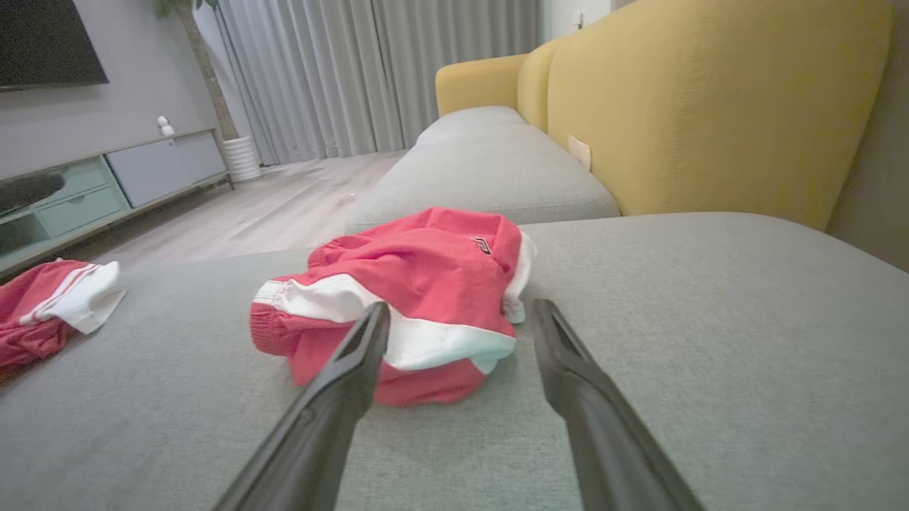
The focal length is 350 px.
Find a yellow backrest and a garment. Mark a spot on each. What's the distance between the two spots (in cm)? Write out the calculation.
Yellow backrest: at (711, 91), depth ≈ 47.8 cm
Garment: at (440, 263), depth ≈ 22.3 cm
Offset in the image plane ≈ 45.2 cm
Depth offset = 47.8 - 22.3 = 25.5 cm
Total distance = √(offset in the image plane² + depth offset²) = √(45.2² + 25.5²) = 51.9 cm
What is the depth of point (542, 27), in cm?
308.2
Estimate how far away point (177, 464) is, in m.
0.20
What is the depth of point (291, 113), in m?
3.64
